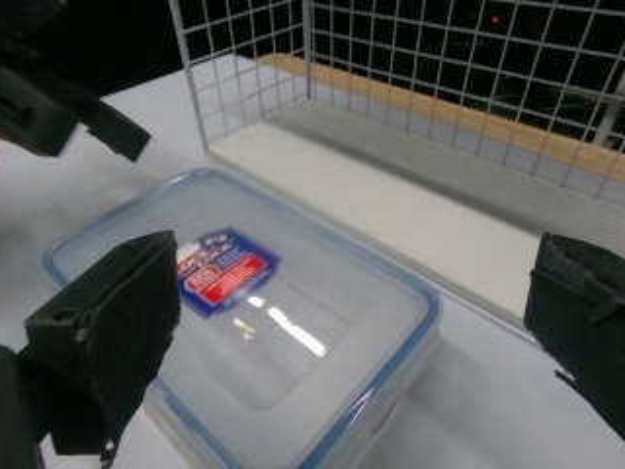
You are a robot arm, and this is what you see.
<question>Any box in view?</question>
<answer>Yes.</answer>
